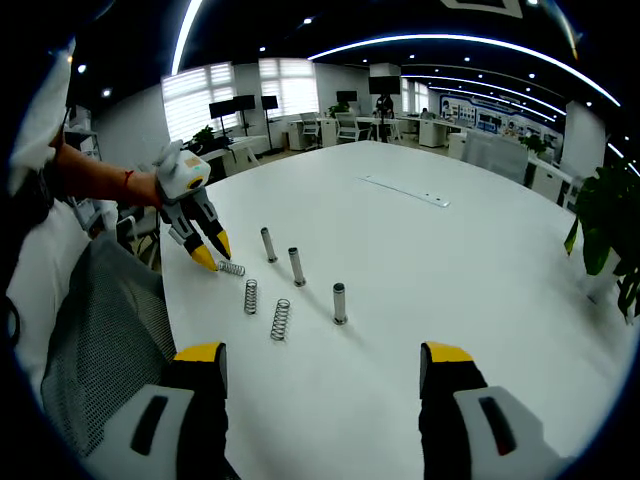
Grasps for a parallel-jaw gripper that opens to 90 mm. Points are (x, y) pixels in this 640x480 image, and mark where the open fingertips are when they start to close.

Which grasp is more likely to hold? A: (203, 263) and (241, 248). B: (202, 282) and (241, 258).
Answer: B

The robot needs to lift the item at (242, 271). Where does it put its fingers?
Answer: [[203, 277], [245, 261]]

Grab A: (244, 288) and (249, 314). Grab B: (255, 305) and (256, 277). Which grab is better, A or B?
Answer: B

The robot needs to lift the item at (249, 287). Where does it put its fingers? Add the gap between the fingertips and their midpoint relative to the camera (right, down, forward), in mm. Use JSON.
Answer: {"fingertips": [[238, 289], [262, 291]], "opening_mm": 40, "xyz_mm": [-105, 61, 284]}

